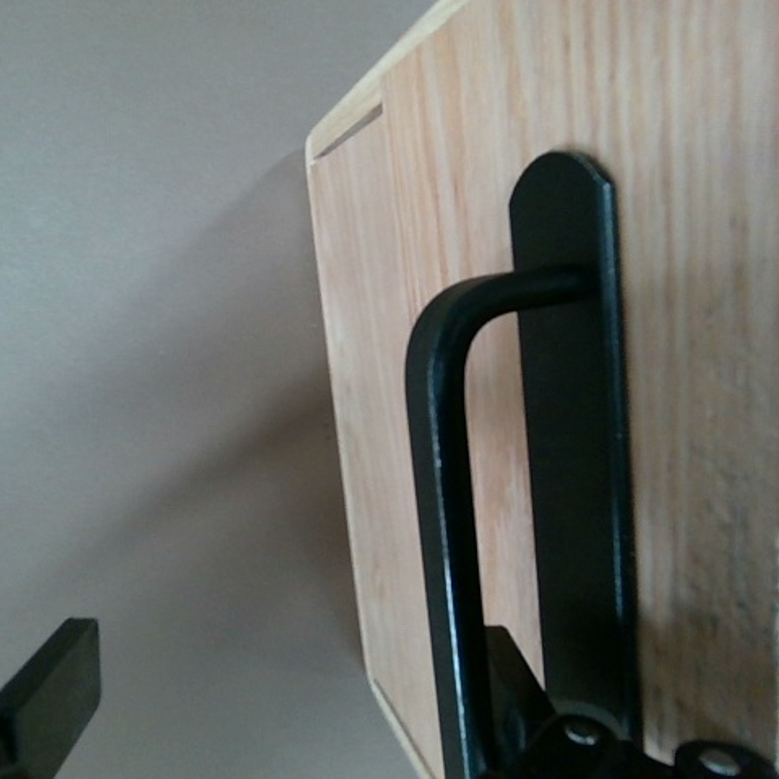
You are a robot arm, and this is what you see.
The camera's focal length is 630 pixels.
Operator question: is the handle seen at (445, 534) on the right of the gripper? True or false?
True.
